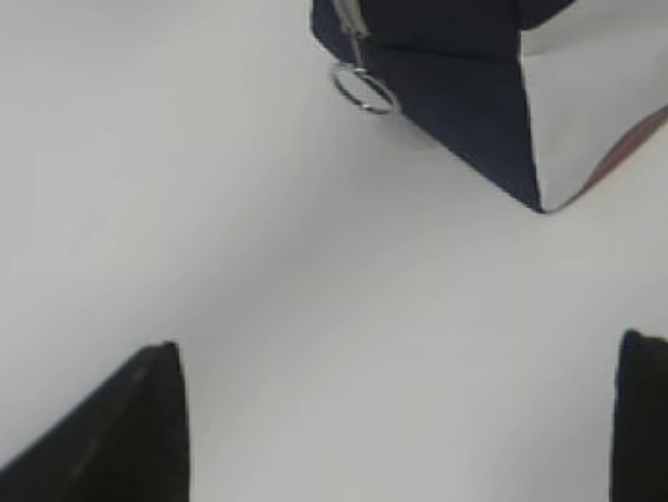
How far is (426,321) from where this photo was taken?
0.366m

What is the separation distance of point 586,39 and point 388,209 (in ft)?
0.400

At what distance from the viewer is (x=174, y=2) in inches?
17.49

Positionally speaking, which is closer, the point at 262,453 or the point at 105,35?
the point at 262,453

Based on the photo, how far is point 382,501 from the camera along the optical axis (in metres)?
0.343

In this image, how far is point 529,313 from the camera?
36.1cm

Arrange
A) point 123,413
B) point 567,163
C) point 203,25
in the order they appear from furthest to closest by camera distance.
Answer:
point 203,25 > point 567,163 > point 123,413

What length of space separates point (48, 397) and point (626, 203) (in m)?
0.241

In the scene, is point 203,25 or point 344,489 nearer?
point 344,489

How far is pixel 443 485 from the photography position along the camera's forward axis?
0.342m

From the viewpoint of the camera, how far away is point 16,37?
450 mm

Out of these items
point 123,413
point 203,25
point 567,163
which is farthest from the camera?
point 203,25

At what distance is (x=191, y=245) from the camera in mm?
395

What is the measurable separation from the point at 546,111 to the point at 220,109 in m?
0.162

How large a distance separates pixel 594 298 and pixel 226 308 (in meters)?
0.146

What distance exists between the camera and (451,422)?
1.148ft

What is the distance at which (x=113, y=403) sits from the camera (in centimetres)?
10.1

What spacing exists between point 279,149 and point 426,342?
0.108 metres

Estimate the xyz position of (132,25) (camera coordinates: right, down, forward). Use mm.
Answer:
(-94, -105, 443)

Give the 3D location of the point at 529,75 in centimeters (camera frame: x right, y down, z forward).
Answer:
(6.3, -5.7, 29.6)

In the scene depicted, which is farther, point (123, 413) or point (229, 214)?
point (229, 214)

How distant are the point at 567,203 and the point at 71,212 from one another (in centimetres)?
20.9

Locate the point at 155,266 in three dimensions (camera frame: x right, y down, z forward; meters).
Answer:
(-0.073, 0.006, 0.394)
